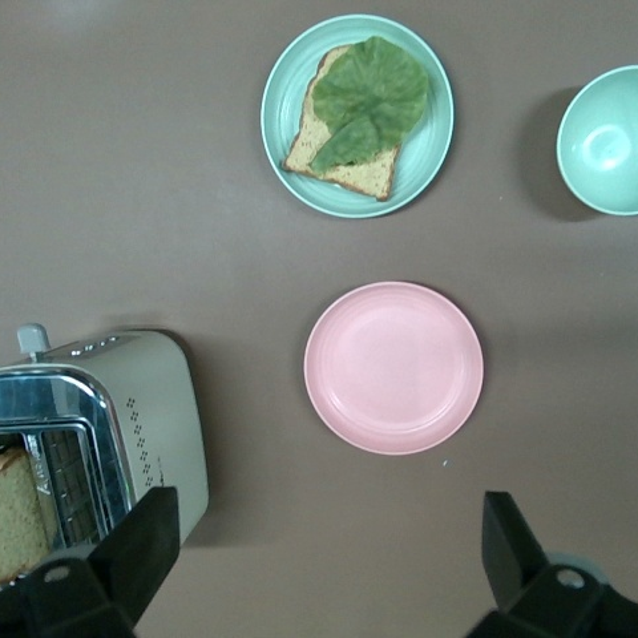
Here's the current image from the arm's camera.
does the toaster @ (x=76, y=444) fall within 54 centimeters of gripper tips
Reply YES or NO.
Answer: YES
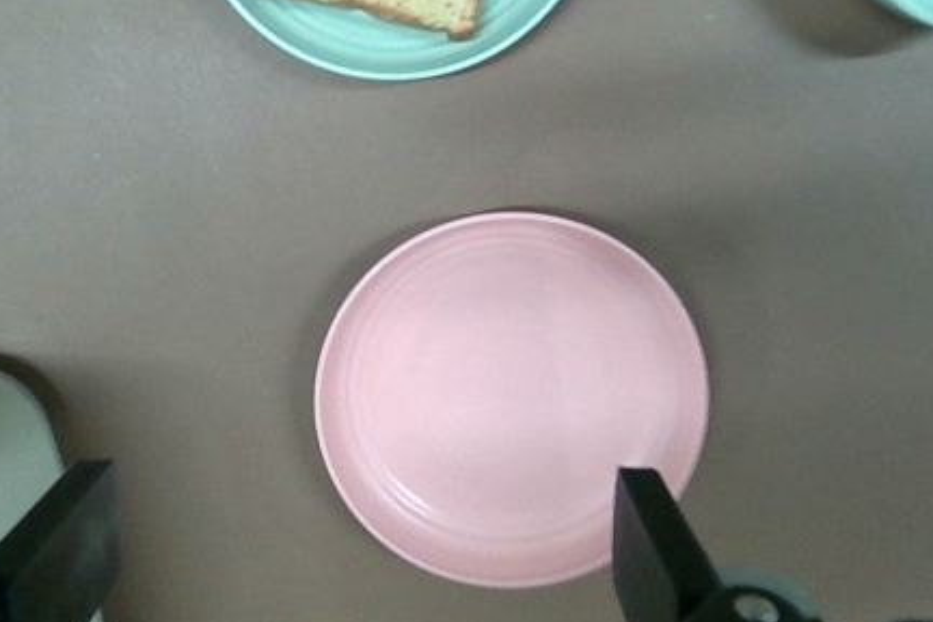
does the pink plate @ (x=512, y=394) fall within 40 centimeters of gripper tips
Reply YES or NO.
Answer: YES
